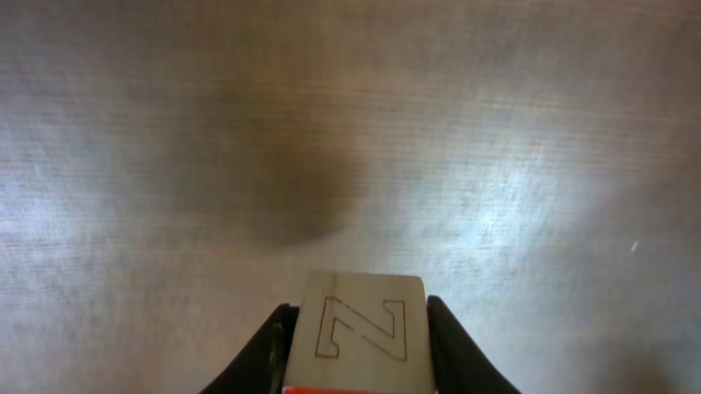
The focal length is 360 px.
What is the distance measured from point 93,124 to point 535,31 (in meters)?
0.12

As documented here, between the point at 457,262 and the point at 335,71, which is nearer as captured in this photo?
the point at 335,71

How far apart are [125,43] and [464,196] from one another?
10.2 centimetres

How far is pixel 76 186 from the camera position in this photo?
0.10m

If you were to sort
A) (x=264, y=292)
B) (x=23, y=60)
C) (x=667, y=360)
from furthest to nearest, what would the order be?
(x=667, y=360) > (x=264, y=292) > (x=23, y=60)

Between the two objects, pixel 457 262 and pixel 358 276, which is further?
pixel 457 262

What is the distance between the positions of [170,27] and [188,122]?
2.2 cm

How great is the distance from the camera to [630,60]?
0.10m

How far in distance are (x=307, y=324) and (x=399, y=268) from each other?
5.7 centimetres

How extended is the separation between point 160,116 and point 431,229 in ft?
0.29

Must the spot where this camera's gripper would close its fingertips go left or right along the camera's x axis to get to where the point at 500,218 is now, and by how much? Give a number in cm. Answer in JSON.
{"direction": "right", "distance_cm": 5.2}

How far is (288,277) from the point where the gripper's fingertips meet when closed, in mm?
36

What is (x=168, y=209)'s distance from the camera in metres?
0.10

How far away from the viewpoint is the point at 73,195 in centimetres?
9.7

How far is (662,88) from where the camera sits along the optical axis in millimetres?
105

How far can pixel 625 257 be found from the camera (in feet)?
0.47

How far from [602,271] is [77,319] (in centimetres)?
20.0

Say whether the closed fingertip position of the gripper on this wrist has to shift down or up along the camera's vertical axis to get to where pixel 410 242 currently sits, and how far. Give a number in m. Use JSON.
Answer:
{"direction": "up", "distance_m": 0.018}

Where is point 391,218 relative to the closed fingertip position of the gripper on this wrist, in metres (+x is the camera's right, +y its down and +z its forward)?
(0.014, -0.027, 0.021)

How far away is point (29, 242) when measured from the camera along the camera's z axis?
103 millimetres

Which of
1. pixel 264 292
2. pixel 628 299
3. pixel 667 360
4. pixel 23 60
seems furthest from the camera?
pixel 667 360

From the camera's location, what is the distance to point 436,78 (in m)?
0.09

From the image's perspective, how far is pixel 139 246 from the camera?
10.9 centimetres

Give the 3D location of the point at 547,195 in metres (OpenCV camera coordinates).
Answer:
(0.067, -0.001, 0.121)

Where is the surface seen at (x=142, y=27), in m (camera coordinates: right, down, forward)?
(-0.047, -0.038, 0.079)

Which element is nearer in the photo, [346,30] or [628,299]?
[346,30]

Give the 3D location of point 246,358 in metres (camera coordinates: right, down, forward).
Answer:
(-0.019, 0.030, 0.065)
